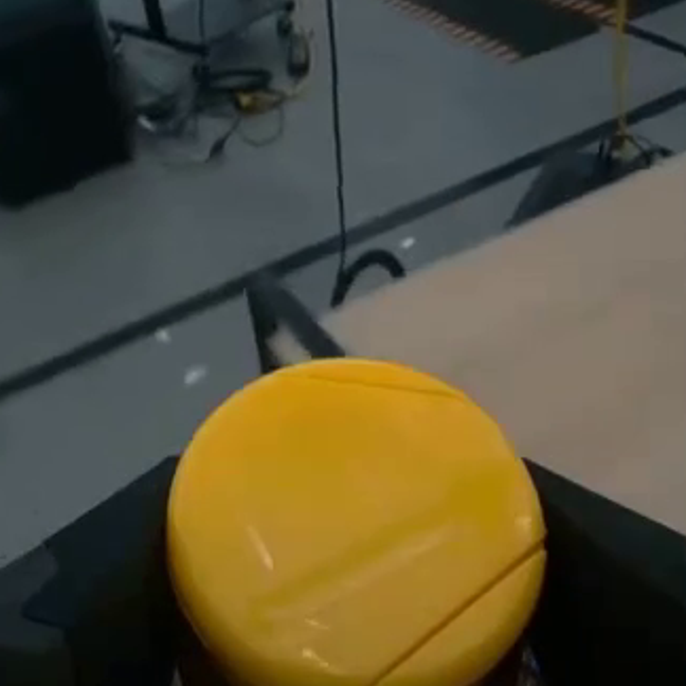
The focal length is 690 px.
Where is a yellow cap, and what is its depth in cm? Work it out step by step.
Pixel: (358, 532)
Edges: (219, 407), (484, 672)
Apparent size = sqrt((484 - 219)^2 + (672 - 407)^2) = 375 px
Real size ≈ 4.5 cm
Distance from the camera = focal length * real size / apparent size = 690 * 4.5 / 375 = 8.3 cm
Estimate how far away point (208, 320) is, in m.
1.741
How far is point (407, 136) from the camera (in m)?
2.249
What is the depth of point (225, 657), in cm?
7.5
